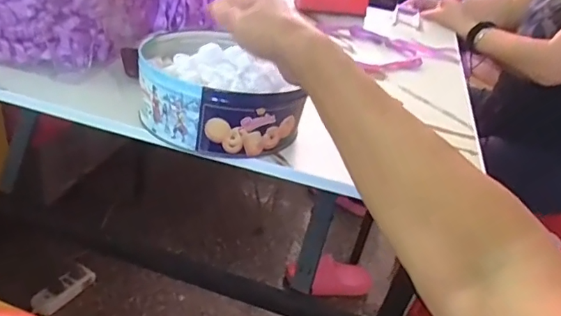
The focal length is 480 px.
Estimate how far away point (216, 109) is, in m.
0.510
